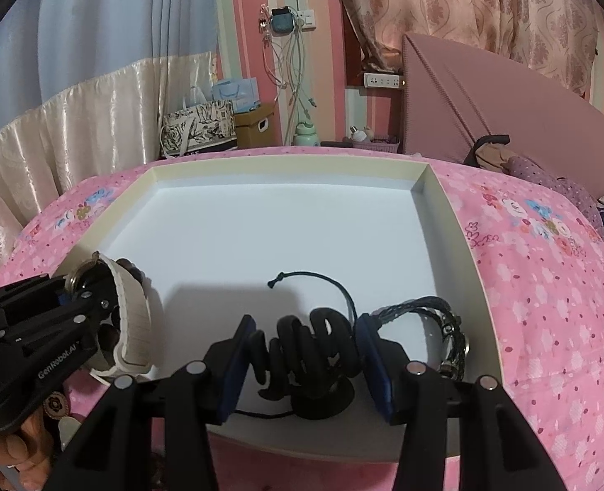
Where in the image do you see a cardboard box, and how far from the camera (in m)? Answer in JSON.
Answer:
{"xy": [258, 125], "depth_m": 0.883}

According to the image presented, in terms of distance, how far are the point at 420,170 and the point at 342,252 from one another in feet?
0.410

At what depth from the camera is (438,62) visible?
0.667 m

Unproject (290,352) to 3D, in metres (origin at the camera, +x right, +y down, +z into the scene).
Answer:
(-0.004, 0.039, 0.087)

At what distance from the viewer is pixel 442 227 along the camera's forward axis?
0.593ft

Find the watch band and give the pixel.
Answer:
(134, 324)

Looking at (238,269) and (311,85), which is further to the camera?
(311,85)

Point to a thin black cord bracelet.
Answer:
(325,278)

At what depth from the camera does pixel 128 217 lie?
0.246 meters

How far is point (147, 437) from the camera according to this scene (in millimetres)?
53

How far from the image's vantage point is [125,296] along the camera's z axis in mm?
110

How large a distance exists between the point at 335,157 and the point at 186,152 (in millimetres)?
632

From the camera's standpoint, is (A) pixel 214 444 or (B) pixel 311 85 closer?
(A) pixel 214 444

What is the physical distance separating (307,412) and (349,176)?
212mm

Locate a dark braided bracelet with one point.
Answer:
(428, 308)

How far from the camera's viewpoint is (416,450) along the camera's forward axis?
41 mm

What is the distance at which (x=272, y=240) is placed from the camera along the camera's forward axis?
8.00 inches

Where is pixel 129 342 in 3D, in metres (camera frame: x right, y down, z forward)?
(-0.087, 0.048, 0.101)

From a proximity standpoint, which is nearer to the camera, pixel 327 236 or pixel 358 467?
pixel 358 467

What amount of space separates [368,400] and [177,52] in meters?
1.025

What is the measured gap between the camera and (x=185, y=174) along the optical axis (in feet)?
0.907

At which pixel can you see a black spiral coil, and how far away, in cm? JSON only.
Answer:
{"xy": [308, 345], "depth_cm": 8.8}
